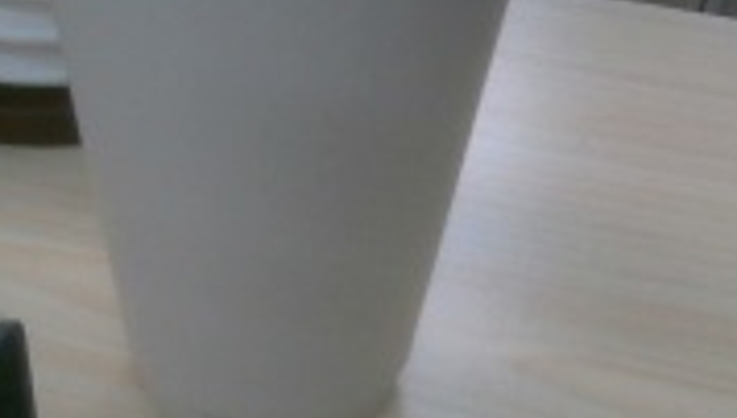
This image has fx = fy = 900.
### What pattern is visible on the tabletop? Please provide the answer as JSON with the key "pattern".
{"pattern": "wood grain"}

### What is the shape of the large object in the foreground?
It is tapered, being wider towards the top and narrower at the base.

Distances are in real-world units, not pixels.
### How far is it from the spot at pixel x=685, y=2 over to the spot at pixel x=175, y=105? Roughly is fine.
Around 162 centimetres

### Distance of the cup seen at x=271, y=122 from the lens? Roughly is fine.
Around 14 centimetres

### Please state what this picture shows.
The picture shows a close, slightly blurred view of a plain pale grey cup standing on a light wooden surface, with parts of other objects at the left edge.

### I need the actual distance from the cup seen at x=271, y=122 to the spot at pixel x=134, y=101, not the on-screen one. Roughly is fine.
Around 2 centimetres

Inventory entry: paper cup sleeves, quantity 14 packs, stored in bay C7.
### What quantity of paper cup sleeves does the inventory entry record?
The inventory entry records a quantity of 14 packs.

